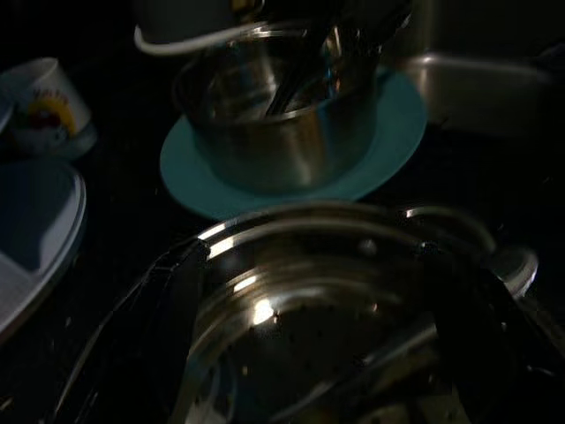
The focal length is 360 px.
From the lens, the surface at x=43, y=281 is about 0.245 metres away.
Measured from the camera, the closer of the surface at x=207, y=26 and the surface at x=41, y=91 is the surface at x=41, y=91.
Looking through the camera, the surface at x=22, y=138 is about 0.341 metres away.
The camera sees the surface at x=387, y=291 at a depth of 0.180 metres.
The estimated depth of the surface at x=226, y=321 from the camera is 0.193 metres.
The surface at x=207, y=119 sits 0.237 metres from the camera.
